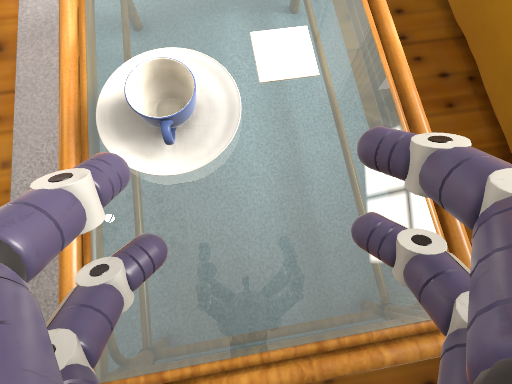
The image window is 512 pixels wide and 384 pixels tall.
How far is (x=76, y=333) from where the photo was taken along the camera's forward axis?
14.0cm

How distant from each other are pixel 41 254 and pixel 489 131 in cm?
115.8

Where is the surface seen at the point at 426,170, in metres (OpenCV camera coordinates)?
(0.077, -0.010, 0.142)

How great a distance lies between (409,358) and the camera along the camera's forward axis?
14.73 inches

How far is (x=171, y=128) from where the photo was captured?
1.354 ft

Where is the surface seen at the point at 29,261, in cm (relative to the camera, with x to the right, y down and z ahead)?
(-8.2, 2.5, 11.3)

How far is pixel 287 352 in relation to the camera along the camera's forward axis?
376mm

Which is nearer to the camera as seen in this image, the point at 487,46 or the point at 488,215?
the point at 488,215

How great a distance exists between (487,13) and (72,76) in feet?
3.216

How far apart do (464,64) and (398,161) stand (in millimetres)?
1108

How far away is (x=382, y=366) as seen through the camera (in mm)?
372

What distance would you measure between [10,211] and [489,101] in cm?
121.8

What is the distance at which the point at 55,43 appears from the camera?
0.973 metres

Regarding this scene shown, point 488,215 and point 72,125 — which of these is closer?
point 488,215

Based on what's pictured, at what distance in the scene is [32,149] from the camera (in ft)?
2.875

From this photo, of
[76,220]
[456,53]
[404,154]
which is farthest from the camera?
[456,53]

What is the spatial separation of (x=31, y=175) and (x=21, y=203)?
900 millimetres

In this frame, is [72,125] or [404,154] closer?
[404,154]

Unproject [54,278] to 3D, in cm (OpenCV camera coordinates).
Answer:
(-50.7, 21.8, 78.6)

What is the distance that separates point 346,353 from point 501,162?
0.329m

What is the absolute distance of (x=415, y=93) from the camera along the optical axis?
473 millimetres

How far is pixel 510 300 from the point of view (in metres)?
0.065

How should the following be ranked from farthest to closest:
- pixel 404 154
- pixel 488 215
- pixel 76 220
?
pixel 404 154
pixel 76 220
pixel 488 215
